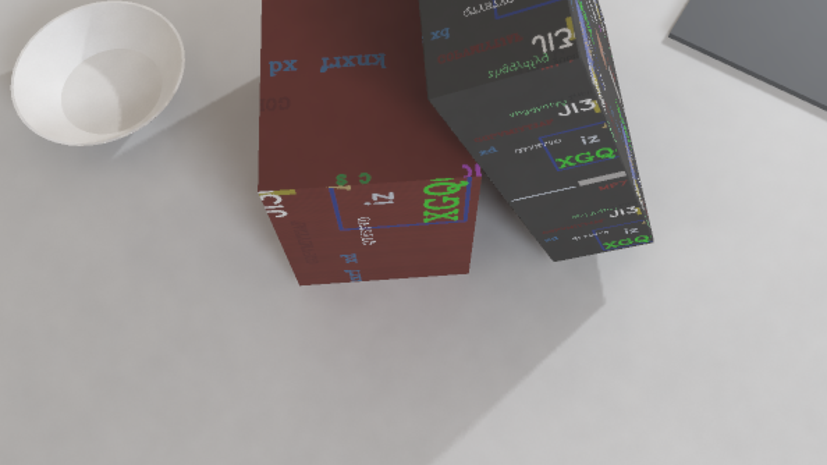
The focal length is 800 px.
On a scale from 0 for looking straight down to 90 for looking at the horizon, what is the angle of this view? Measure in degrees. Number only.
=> 22
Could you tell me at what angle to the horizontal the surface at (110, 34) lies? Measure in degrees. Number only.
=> 49
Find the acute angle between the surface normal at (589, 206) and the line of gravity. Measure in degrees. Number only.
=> 90
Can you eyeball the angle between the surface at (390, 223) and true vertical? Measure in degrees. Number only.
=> 0
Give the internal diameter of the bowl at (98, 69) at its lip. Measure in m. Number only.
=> 0.078
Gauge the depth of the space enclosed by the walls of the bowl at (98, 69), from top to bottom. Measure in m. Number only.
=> 0.018
